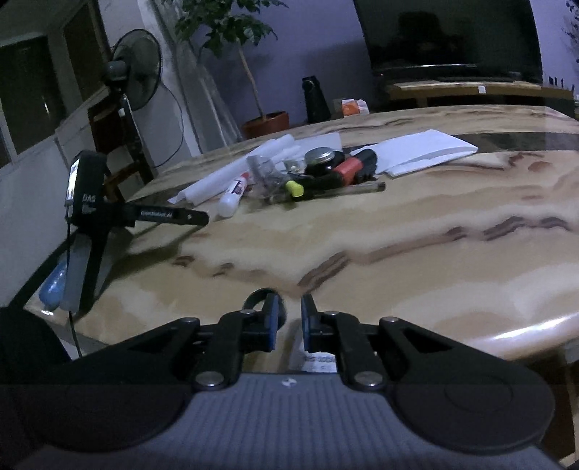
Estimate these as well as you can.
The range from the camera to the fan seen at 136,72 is 38.7 inches.
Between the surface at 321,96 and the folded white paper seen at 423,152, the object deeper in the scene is the surface at 321,96.
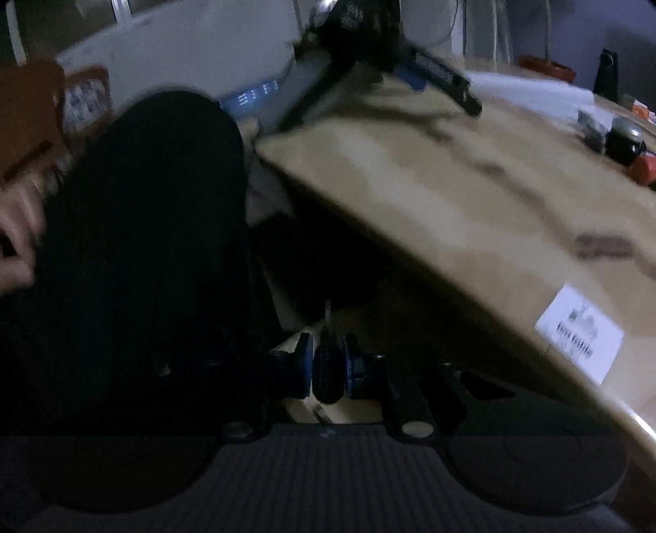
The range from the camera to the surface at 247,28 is 69.4 inches.
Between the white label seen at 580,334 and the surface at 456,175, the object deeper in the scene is the surface at 456,175.
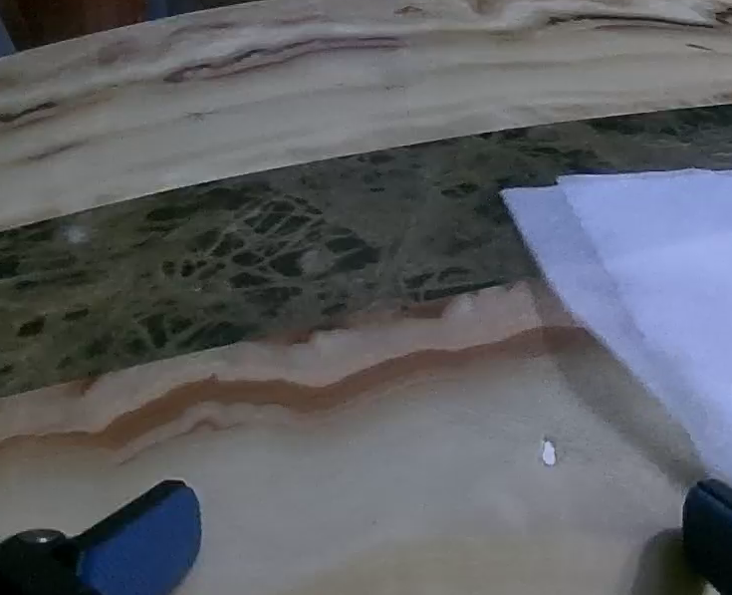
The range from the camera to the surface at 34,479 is 6.8 inches.
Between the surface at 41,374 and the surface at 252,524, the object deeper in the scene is the surface at 41,374.
